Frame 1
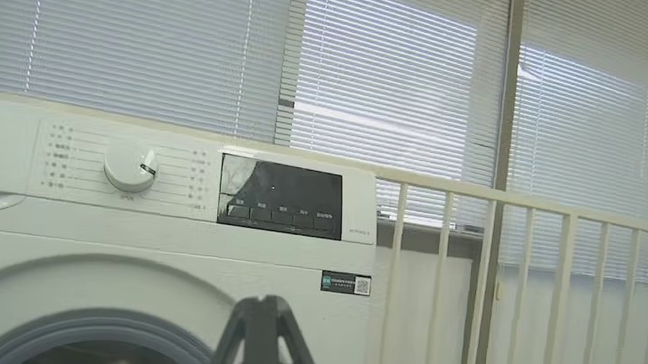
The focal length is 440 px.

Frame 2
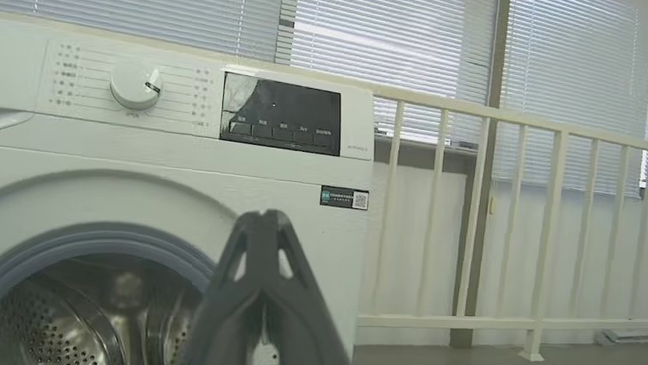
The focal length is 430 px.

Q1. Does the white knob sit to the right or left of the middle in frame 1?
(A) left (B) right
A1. A

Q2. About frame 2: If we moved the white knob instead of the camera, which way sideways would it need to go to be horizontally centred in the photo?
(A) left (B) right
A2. B

